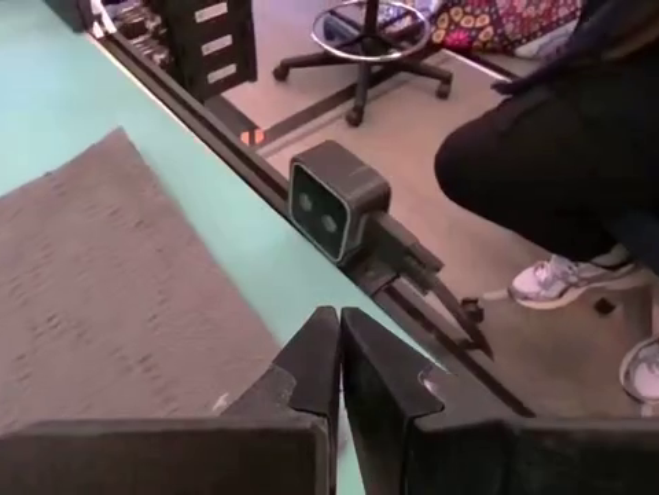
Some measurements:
Quick check: how far is pixel (124, 234) from pixel (444, 354)?
a. 8.6 cm
b. 18.4 cm
c. 12.6 cm
d. 5.9 cm
Answer:
b.
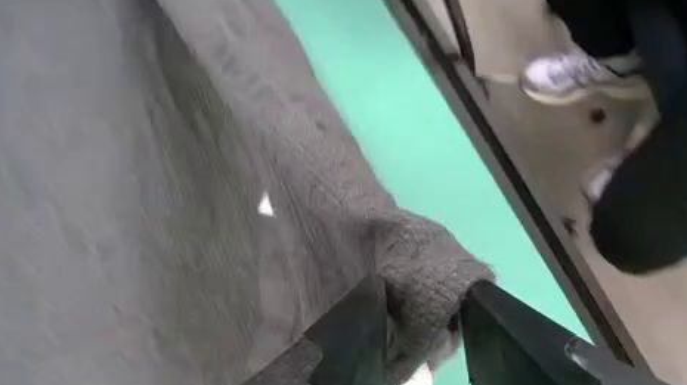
Quick check: how far is pixel (56, 223) from pixel (528, 270)?
a. 19.4 cm
b. 33.2 cm
Answer:
a.
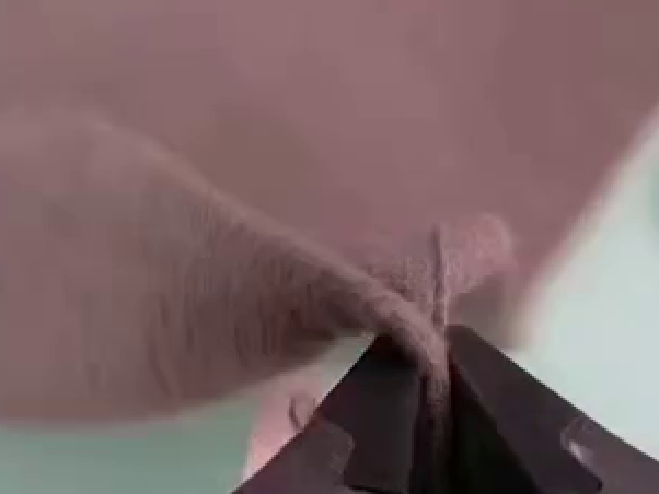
Quick check: how far is pixel (458, 462) from pixel (465, 403)?
Answer:
1.0 cm
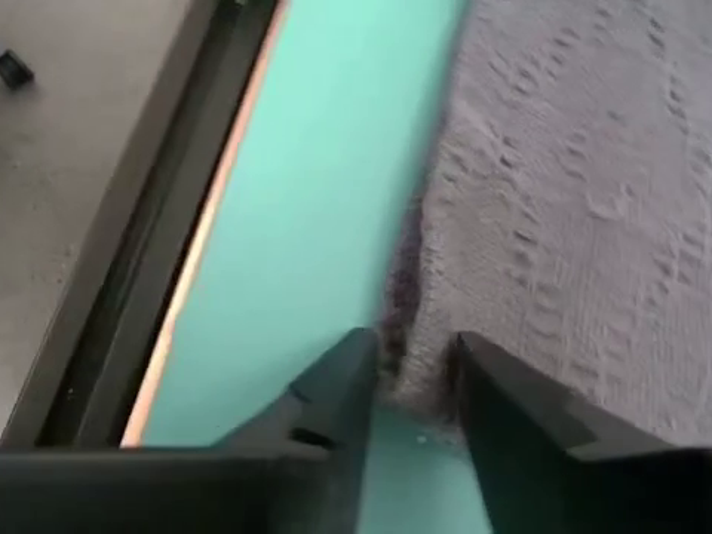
Quick check: how far is pixel (51, 426) from pixel (647, 346)?
a. 13.8 cm
b. 66.5 cm
c. 30.3 cm
Answer:
a.
